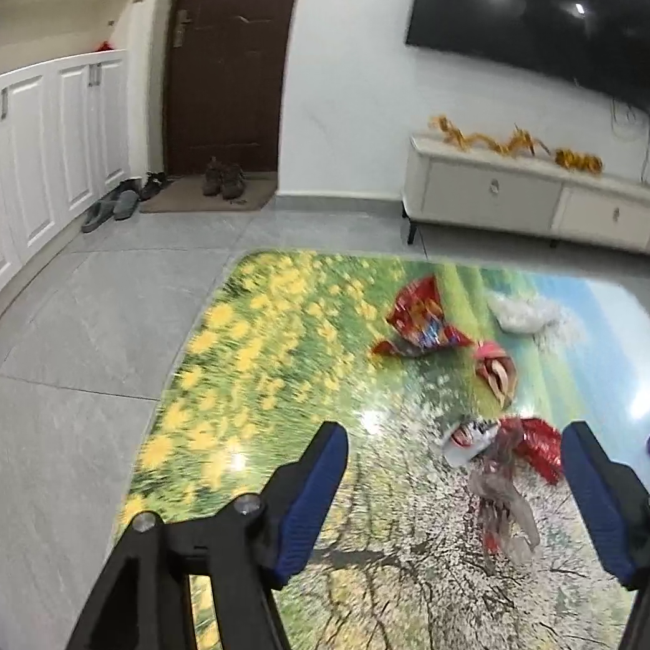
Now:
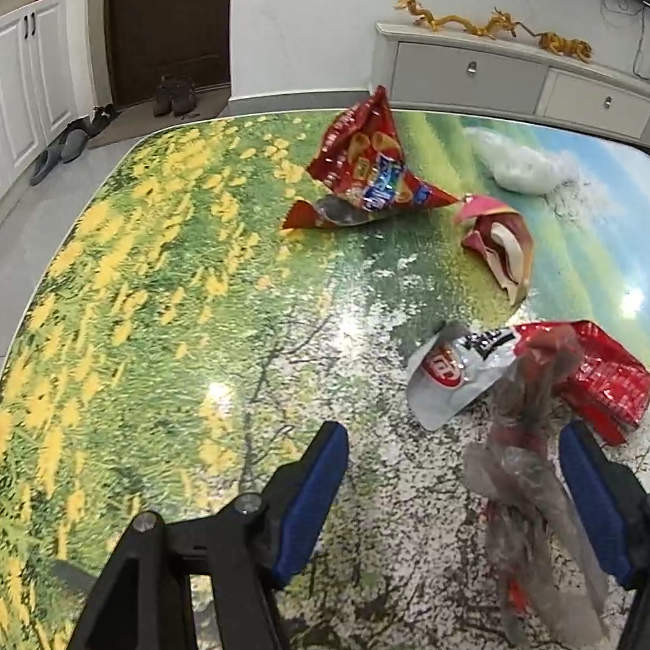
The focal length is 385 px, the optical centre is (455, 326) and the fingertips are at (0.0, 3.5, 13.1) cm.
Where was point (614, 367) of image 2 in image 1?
[553, 443]
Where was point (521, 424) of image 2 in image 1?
[499, 465]
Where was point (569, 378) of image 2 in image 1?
[527, 446]
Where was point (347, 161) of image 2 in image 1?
[410, 316]
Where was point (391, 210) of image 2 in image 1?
[435, 348]
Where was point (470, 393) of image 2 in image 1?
[474, 451]
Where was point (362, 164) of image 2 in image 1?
[419, 318]
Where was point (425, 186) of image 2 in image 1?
[455, 334]
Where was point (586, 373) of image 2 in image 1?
[537, 445]
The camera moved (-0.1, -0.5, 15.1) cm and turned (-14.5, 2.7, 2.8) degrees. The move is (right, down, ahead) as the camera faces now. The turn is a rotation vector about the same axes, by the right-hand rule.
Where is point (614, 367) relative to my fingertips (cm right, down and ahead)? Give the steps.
Same point in image 1: (553, 443)
Lens distortion: small
Corrected for the turn = (553, 443) rotated by (14.5, -2.7, -2.8) degrees = (533, 337)
Parallax in x = 533 − 614 = -81 px
Pixels from centre = 533 − 455 = 78 px
Depth = (focal length × move right − pixels from centre × move ahead) / parallax = (385 × (-0.1) − 78 × 15.1) / (-81) = (-38.5 − 1177.8) / (-81) = -1216.3 / (-81) = 15.0 cm
Right of the camera ≈ 6.7 cm
Down from the camera ≈ 1.7 cm
From the fingertips = (right, down, depth) − fingertips = (6.7, 1.7, 15.0) − (0.0, 3.5, 13.1) = (6.7, -1.8, 1.9) cm
Is that point where the fingertips would close? no
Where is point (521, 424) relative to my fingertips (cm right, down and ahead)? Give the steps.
Same point in image 1: (499, 465)
Lens distortion: too large to triangulate
Depth by eye ≈ 12.9 cm
Right of the camera = (x − centre x) × depth / focal length = (521 − 455) × 12.9 / 385 = 2.2 cm
Down from the camera = (y − centre y) × depth / focal length = (424 − 326) × 12.9 / 385 = 3.3 cm
From the fingertips = (right, down, depth) − fingertips = (2.2, 3.3, 12.9) − (0.0, 3.5, 13.1) = (2.2, -0.2, -0.2) cm
Is that point where the fingertips would close? maybe
